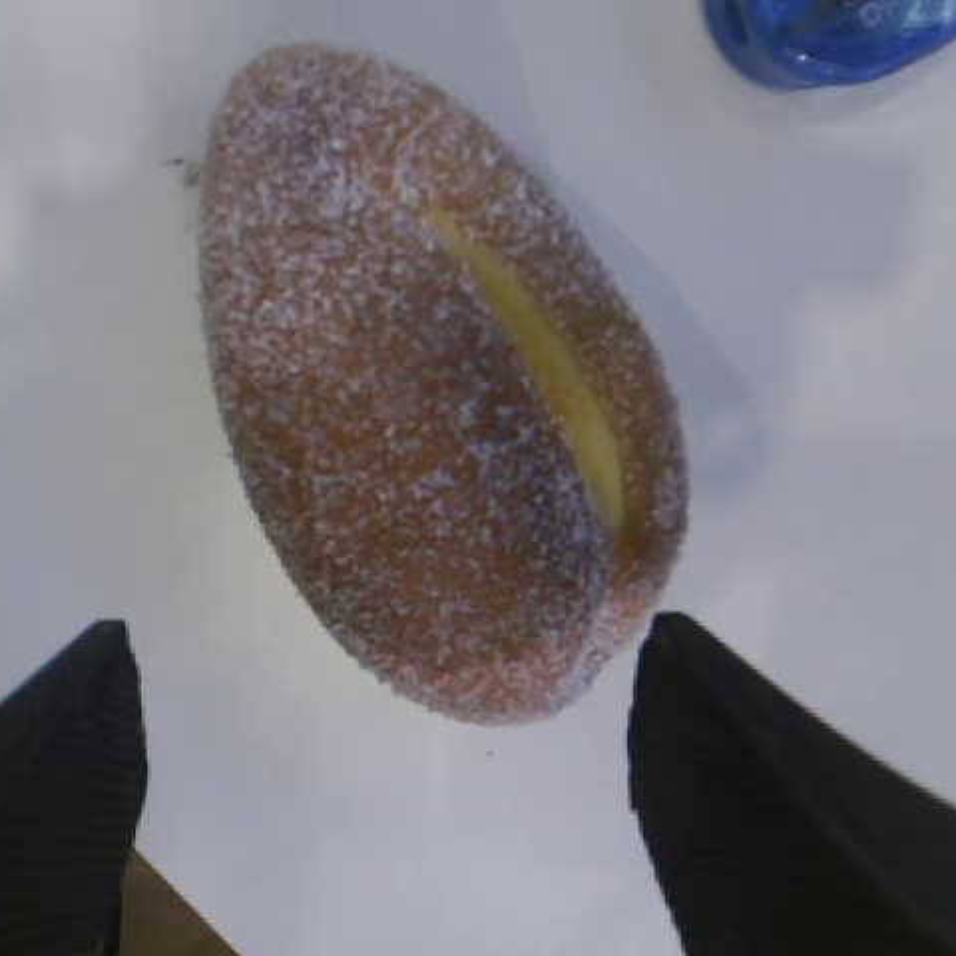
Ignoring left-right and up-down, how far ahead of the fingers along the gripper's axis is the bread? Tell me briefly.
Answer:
1.6 centimetres ahead.
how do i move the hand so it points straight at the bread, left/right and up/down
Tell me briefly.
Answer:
Just 0.8 centimetres to the right and 2.9 centimetres up.
